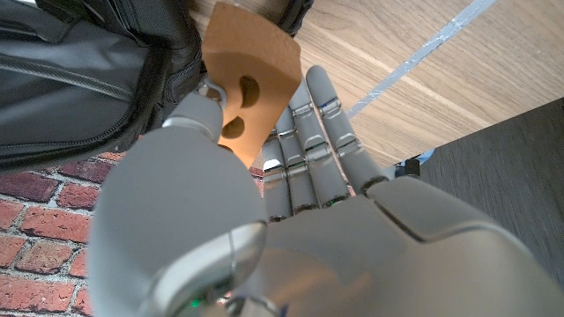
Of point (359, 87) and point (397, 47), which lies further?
point (359, 87)

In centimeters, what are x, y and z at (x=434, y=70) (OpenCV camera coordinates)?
(22.6, -12.3, 28.2)

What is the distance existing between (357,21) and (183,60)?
0.22 m

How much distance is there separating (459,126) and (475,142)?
1398mm

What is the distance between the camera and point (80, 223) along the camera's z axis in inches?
19.80

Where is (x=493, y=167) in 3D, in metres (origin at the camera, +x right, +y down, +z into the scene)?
(1.349, 0.023, 1.227)

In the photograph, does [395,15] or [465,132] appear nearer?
[395,15]

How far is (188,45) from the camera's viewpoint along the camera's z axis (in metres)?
0.23

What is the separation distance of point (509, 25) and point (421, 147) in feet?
0.83

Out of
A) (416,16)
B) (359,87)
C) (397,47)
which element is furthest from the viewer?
(359,87)

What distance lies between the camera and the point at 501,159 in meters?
1.21

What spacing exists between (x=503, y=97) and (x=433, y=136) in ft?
0.38

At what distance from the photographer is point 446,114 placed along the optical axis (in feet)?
1.14

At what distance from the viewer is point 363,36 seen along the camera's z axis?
258 millimetres

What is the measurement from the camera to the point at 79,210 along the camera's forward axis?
51.1 centimetres

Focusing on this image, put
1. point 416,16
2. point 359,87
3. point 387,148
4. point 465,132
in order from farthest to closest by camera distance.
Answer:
point 387,148
point 465,132
point 359,87
point 416,16

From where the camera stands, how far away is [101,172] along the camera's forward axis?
1.821 feet

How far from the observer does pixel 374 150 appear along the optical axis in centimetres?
48.1

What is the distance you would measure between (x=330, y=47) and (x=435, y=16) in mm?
120

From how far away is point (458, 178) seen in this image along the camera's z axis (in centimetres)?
133.5

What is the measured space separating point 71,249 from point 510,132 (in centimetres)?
211.8

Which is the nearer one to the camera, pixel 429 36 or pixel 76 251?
pixel 429 36

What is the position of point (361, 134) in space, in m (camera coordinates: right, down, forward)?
(0.188, -0.060, 0.437)
